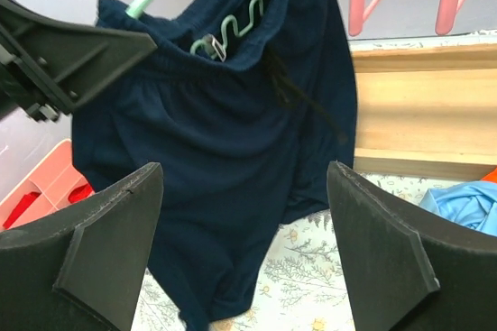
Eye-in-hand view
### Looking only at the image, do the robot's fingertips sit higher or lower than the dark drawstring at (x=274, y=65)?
lower

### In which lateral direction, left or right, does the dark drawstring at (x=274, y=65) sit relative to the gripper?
right

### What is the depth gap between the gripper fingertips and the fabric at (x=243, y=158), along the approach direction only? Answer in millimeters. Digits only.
158

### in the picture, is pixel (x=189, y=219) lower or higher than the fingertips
lower

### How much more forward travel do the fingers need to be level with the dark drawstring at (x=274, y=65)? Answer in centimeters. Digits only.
23.5

